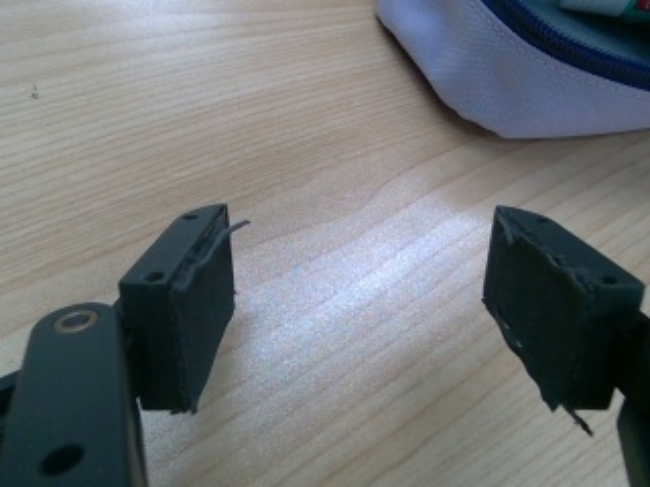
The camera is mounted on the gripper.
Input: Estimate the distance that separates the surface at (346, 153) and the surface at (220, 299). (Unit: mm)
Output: 81
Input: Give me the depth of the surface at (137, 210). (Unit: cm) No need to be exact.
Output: 13
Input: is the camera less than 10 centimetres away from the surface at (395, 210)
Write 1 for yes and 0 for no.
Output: 0
